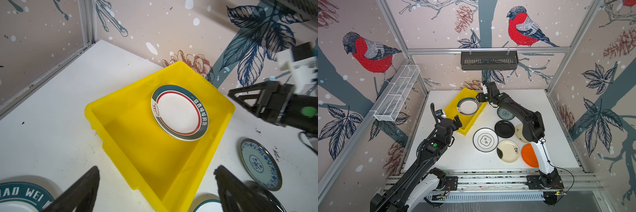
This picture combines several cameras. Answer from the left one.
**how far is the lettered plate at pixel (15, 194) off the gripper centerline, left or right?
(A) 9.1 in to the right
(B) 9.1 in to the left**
(B) 9.1 in to the left

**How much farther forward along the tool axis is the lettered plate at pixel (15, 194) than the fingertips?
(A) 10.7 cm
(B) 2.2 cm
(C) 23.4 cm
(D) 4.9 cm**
(D) 4.9 cm

